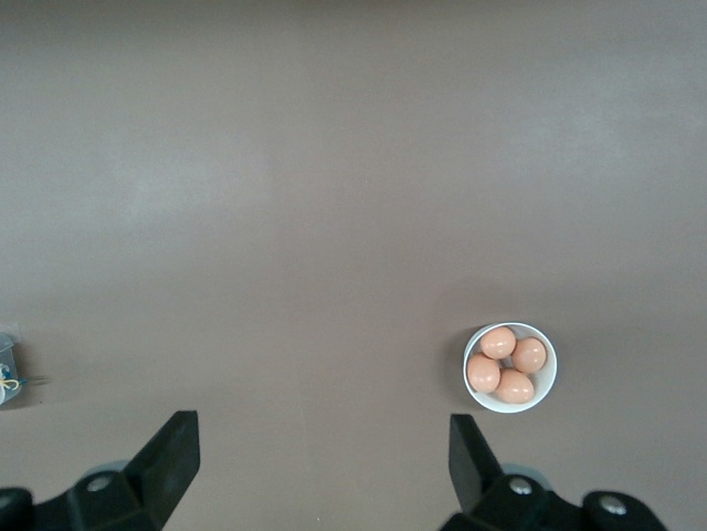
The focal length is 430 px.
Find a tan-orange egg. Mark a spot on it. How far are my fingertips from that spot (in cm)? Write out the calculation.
Where the fingertips would meet: at (328, 423), depth: about 16.4 cm
Tan-orange egg: at (528, 356), depth: about 53.5 cm
Forward = object depth - fingertip depth = 53.5 - 16.4 = 37.1 cm
Right of the fingertips: about 22.7 cm
Down from the fingertips: about 5.3 cm
Total distance = sqrt(forward^2 + right^2 + down^2) = sqrt(37.1^2 + 22.7^2 + 5.3^2) = 43.8 cm
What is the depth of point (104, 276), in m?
0.58
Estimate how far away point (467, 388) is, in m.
0.54
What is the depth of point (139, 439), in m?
0.60
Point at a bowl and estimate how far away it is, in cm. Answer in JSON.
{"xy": [544, 378], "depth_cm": 54.1}
